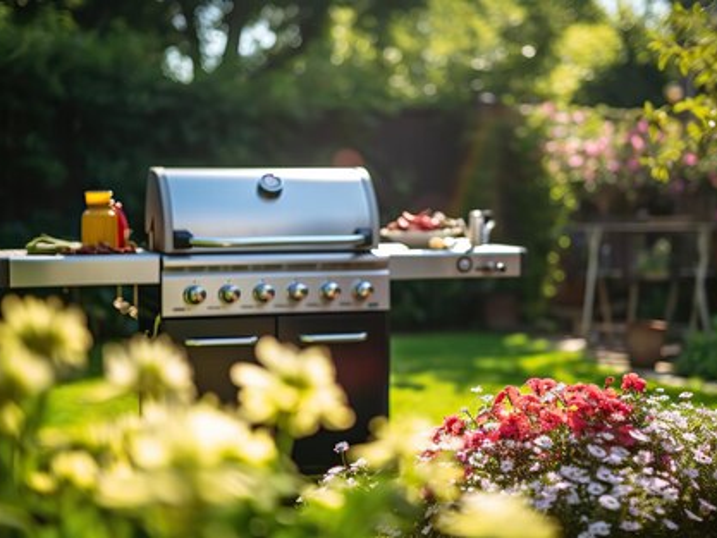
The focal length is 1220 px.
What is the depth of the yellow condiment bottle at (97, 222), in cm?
413.7
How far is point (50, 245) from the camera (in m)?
3.984
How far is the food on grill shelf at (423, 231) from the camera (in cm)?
482.4
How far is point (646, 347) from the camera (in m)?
7.941
